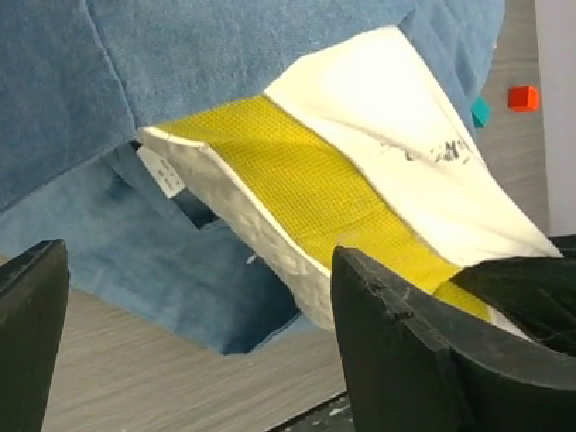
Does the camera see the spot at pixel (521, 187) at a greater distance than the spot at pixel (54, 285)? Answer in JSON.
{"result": true}
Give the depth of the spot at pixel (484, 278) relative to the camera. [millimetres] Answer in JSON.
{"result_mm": 259}
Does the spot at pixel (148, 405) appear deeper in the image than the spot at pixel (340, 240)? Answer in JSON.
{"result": true}
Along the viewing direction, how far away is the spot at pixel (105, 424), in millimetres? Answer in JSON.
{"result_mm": 391}
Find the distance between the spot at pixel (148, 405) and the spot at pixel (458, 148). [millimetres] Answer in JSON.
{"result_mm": 294}
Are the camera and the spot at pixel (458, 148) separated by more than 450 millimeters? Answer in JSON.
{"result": false}
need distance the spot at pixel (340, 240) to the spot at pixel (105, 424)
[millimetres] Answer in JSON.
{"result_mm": 250}
